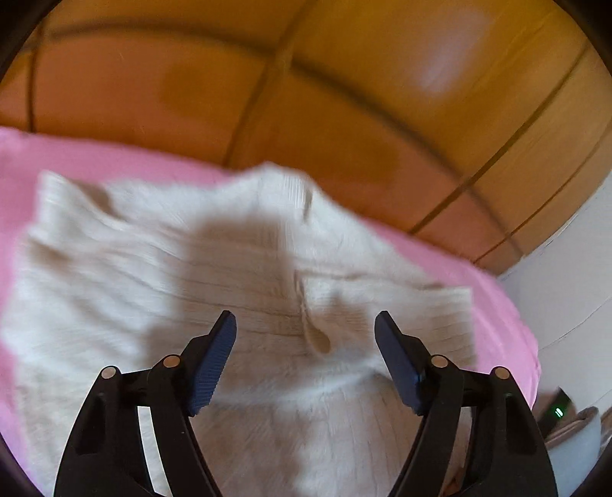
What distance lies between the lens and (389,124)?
0.257m

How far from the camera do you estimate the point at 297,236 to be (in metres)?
0.242

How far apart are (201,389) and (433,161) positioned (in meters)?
0.392

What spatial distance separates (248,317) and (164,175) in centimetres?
18.0

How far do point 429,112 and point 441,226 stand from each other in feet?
0.938

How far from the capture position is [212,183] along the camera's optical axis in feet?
0.802

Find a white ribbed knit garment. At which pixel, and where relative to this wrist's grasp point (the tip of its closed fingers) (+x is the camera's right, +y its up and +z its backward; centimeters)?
[191, 275], offset (-8.4, 2.1, -3.1)

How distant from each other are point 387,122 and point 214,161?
9.03 inches

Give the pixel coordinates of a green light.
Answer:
(559, 411)

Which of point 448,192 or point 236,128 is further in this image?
point 448,192

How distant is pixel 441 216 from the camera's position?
42.7cm

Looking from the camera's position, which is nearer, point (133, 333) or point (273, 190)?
point (133, 333)

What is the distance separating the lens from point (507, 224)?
0.475 m

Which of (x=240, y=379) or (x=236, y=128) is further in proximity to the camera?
(x=236, y=128)

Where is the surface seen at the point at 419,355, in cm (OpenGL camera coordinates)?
(4.3, -3.7, -7.6)

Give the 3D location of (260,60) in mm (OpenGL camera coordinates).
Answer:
(-46, 201, -176)

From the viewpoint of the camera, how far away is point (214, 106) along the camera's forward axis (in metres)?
0.213

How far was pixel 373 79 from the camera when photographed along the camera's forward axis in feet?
0.666

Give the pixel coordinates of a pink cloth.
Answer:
(96, 157)

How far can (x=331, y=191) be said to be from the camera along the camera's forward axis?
34.9 cm
